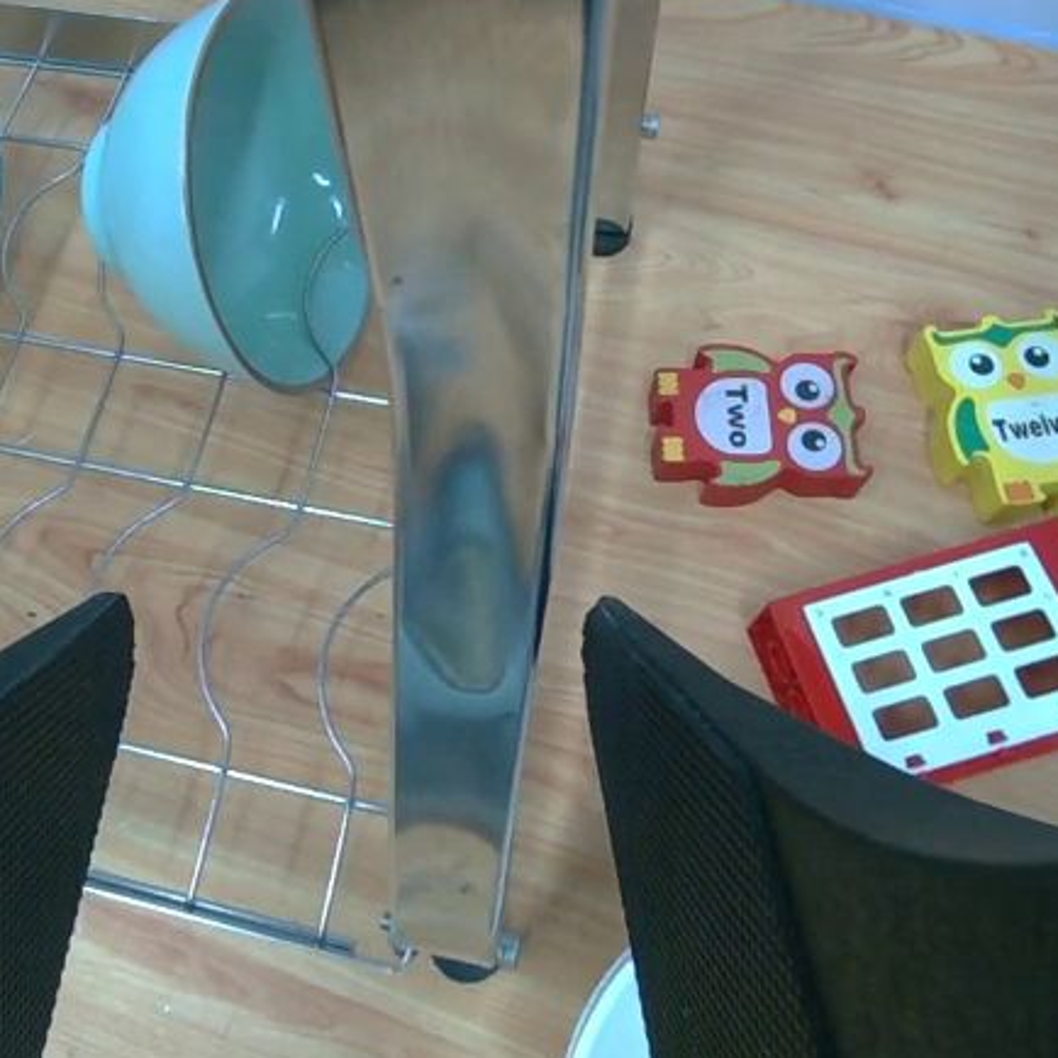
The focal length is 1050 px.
Would the owl toy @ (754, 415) have to move leftward in the picture to reach its centre?
=> Yes.
Which way should the gripper drift, left or right, to bump into the owl toy?
=> Right.
